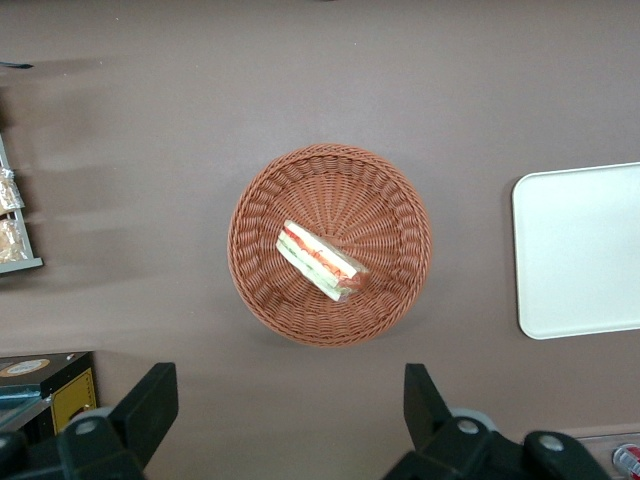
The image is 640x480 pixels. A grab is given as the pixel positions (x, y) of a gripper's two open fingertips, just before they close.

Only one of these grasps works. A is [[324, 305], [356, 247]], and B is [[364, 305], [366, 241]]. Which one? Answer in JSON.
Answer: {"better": "A", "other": "slips"}

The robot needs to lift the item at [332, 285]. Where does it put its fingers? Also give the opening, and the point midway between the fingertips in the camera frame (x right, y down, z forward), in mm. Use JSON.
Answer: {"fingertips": [[339, 241], [340, 306]], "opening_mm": 88, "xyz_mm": [23, 39, 520]}

